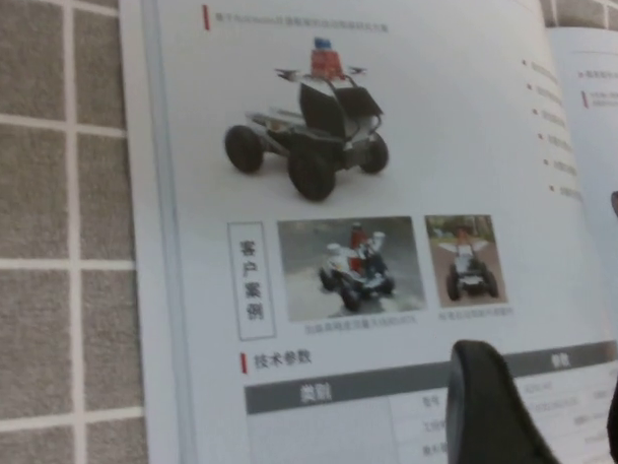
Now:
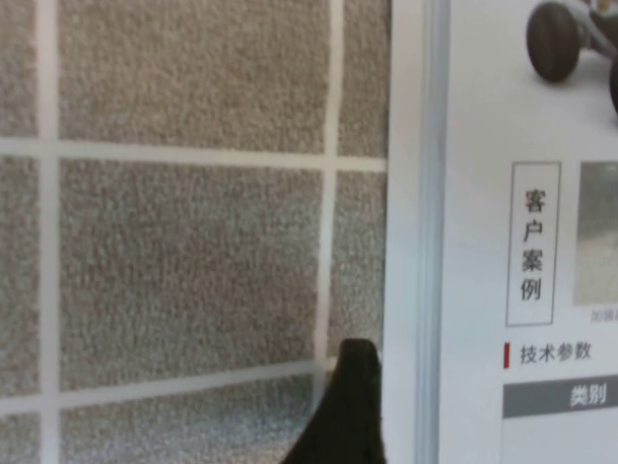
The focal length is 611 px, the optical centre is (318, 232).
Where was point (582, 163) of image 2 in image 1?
[278, 222]
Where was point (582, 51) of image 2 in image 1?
[265, 153]
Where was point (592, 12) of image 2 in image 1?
[268, 130]
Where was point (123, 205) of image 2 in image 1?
out of view
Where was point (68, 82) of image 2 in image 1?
out of view
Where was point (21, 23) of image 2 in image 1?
out of view
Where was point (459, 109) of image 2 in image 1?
[181, 194]
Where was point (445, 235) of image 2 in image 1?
[182, 281]
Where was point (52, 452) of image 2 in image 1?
out of view
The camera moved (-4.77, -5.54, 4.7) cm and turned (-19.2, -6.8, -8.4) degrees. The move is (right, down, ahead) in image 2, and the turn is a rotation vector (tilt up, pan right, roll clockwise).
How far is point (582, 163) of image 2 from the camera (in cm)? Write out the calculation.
Match in image 1: (278, 222)
Lens distortion: small
Without the rotation = (278, 222) rotated by (19.2, 6.8, 8.4) degrees = (369, 8)
Parallax in x = 369 − 582 = -213 px
Pixels from centre = 369 − 318 = 51 px
Depth = (focal length × move right − pixels from centre × move ahead) / parallax = (611 × (-4.77) − 51 × 4.7) / (-213) = (-2914.47 − 239.7) / (-213) = -3154.17 / (-213) = 14.8 cm
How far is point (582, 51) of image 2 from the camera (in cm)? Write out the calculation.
Match in image 1: (265, 153)
Lens distortion: small
Without the rotation = (265, 153) rotated by (19.2, 6.8, 8.4) degrees = (366, -75)
Parallax in x = 366 − 582 = -216 px
Pixels from centre = 366 − 318 = 48 px
Depth = (focal length × move right − pixels from centre × move ahead) / parallax = (611 × (-4.77) − 48 × 4.7) / (-216) = (-2914.47 − 225.6) / (-216) = -3140.07 / (-216) = 14.5 cm
